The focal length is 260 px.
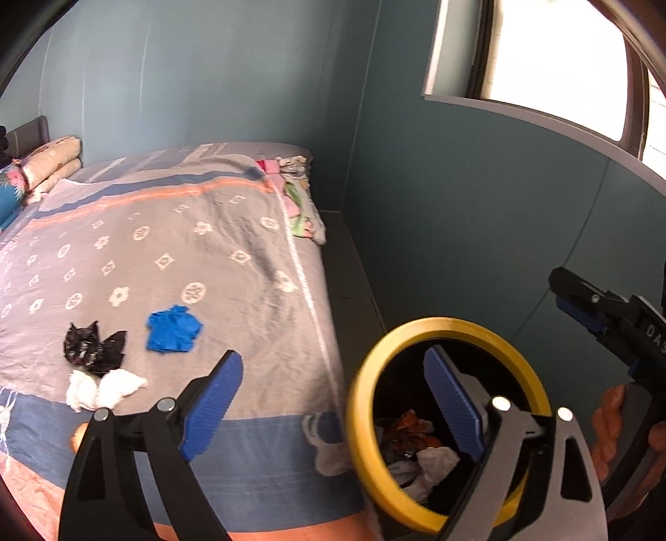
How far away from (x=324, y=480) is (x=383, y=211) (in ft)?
3.33

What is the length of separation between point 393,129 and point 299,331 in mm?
956

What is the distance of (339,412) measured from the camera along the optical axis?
27.6cm

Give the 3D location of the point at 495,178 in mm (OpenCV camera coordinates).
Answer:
(345, -221, 430)

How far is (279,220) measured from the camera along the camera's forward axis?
547 mm

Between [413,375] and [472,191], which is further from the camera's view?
[472,191]

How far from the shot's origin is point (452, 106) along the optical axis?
20.75 inches

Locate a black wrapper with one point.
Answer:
[92,348]

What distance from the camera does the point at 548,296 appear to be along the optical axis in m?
0.32

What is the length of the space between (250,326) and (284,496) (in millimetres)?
231

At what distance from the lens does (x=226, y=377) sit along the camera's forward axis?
0.315 feet

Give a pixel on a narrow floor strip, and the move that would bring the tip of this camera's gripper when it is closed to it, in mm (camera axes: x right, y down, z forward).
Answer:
(354,271), offset (106, -93, 1142)

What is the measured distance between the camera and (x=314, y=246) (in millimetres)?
581

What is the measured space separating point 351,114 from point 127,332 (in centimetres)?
160.1

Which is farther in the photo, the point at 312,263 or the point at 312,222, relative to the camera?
the point at 312,222

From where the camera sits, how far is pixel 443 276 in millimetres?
644

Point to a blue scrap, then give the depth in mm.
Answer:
[173,329], 290 mm

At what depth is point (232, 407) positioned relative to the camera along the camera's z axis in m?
0.25

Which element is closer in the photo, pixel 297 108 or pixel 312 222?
pixel 312 222

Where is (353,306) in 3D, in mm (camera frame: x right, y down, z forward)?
(87, 101, 1089)

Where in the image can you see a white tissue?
(104,387)
